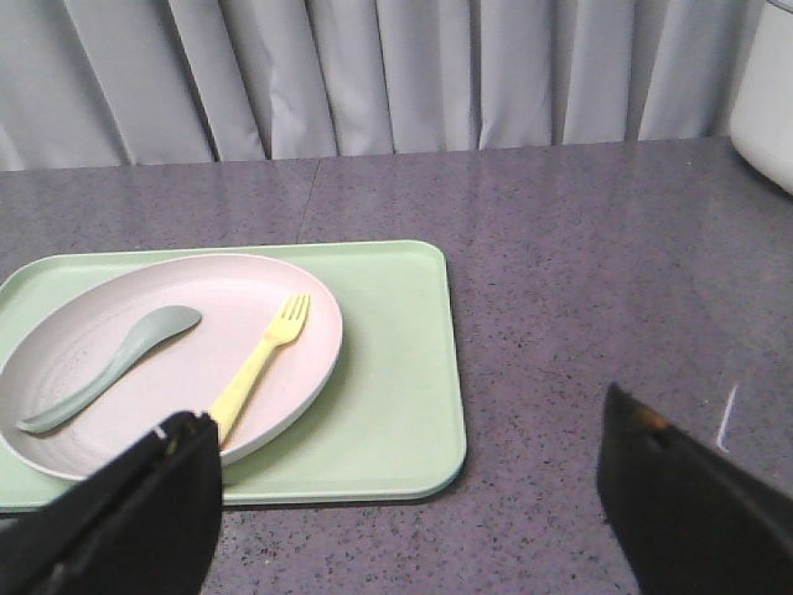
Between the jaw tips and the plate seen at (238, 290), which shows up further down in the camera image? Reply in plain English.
In the camera image, the jaw tips appear further down.

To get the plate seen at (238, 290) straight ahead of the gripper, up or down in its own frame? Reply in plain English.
In the gripper's frame, pointing straight at the plate seen at (238, 290) requires the gripper to move down.

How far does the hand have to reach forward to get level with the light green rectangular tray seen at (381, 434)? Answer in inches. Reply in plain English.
8.8 inches forward.

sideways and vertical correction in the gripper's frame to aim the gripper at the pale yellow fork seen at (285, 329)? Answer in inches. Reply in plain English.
To center the pale yellow fork seen at (285, 329) on the tool axis, the gripper moves 3.3 inches left and 4.7 inches down.

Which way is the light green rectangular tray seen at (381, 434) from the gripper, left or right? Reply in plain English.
Left, I think.

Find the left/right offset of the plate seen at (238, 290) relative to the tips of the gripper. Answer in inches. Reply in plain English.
Approximately 5.1 inches left.

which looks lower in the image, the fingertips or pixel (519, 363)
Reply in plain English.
The fingertips are lower in the image.

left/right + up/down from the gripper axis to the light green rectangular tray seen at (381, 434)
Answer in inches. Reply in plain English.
The in-plane displacement from the gripper axis to the light green rectangular tray seen at (381, 434) amounts to 0.5 inches left and 5.9 inches down.

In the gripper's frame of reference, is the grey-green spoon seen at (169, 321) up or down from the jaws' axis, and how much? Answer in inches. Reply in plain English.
The TCP, moving up or down in gripper coordinates to center on the grey-green spoon seen at (169, 321), needs to go 4.5 inches down.

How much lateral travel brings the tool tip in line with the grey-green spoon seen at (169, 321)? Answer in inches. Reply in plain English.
About 6.7 inches left.

